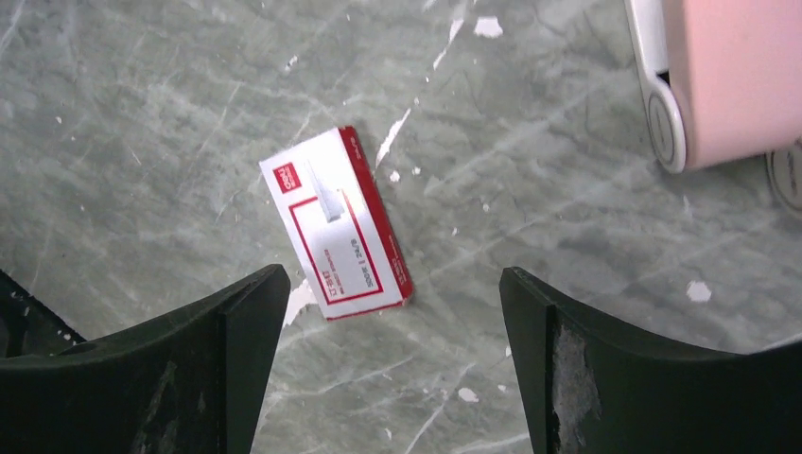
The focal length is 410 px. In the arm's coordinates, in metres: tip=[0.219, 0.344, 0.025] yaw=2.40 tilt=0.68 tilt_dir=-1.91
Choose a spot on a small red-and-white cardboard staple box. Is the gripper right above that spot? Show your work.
Small red-and-white cardboard staple box: at (340, 227)
Where the gripper would land: (399, 269)
Gap right in the picture ≈ -0.022 m
Gap up in the picture ≈ 0.015 m
Picture right, in the arm's axes = (cos(yaw), sin(yaw)) = (cos(2.40), sin(2.40)) = (-0.737, 0.675)
Picture up, in the arm's axes = (-sin(yaw), cos(yaw)) = (-0.675, -0.737)
Move = gap right · picture right + gap up · picture up = -0.022 · (-0.737, 0.675) + 0.015 · (-0.675, -0.737) = (0.006, -0.026) m
New position = tip + move = (0.219, 0.344) + (0.006, -0.026) = (0.225, 0.318) m
Distance to move = √(0.006² + (-0.026)²) = 0.027 m
Lined up (within 0.02 m)? 0.027 ≥ 0.02, so no
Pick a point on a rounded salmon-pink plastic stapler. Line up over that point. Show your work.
Rounded salmon-pink plastic stapler: at (728, 76)
Where the gripper would land: (399, 269)
Gap right in the picture ≈ 0.086 m
Gap up in the picture ≈ 0.064 m
Picture right, in the arm's axes = (cos(yaw), sin(yaw)) = (cos(2.40), sin(2.40)) = (-0.737, 0.675)
Picture up, in the arm's axes = (-sin(yaw), cos(yaw)) = (-0.675, -0.737)
Move = gap right · picture right + gap up · picture up = 0.086 · (-0.737, 0.675) + 0.064 · (-0.675, -0.737) = (-0.107, 0.011) m
New position = tip + move = (0.219, 0.344) + (-0.107, 0.011) = (0.112, 0.355) m
Distance to move = √((-0.107)² + 0.011²) = 0.108 m
Lined up before the move (within 0.02 m)? 0.108 ≥ 0.02, so no
